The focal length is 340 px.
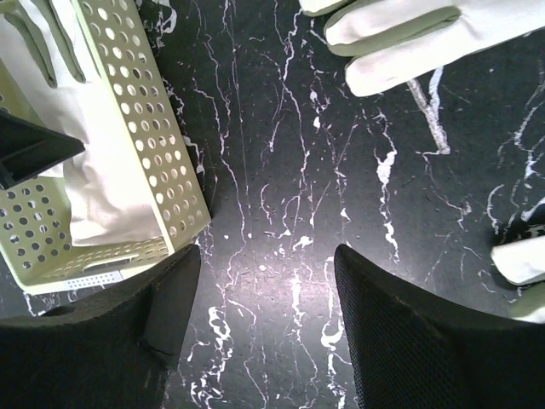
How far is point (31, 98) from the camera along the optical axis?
1.112 feet

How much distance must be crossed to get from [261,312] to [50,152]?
264mm

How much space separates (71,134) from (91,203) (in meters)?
0.076

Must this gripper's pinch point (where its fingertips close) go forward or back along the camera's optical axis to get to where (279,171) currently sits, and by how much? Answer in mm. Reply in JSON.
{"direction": "forward", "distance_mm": 158}

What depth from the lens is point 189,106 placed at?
317 millimetres

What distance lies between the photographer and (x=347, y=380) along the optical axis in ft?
1.149

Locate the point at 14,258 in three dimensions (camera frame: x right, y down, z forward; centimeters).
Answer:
(-26.0, 5.1, 33.2)

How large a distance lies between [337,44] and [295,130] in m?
0.077

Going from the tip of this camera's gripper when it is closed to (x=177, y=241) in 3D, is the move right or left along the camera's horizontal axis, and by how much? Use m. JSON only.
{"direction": "left", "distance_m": 0.077}

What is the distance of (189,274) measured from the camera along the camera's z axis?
13.1 cm

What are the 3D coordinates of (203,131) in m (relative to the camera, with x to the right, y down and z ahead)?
(-0.067, -0.073, 0.320)

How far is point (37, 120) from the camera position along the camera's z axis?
1.143 ft

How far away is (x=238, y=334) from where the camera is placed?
0.379 metres

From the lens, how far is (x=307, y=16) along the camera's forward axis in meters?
0.262

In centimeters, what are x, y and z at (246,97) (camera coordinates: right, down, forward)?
(-2.4, -9.8, 29.6)

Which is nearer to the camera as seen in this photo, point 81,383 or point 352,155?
point 81,383

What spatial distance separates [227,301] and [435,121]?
27.0 centimetres

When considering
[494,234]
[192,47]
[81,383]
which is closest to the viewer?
[81,383]

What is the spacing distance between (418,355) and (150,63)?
31.8 cm

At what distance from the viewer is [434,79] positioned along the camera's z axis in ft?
0.810

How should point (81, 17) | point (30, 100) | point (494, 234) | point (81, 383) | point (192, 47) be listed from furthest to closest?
point (30, 100) → point (192, 47) → point (494, 234) → point (81, 17) → point (81, 383)

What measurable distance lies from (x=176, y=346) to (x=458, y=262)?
0.252m

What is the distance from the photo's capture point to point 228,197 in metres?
0.331

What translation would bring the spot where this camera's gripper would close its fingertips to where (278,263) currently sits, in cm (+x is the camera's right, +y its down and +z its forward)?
(0.8, 3.6, 18.6)

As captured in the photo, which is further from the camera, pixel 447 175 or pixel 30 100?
pixel 30 100

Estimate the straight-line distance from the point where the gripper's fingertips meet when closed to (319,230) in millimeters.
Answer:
168
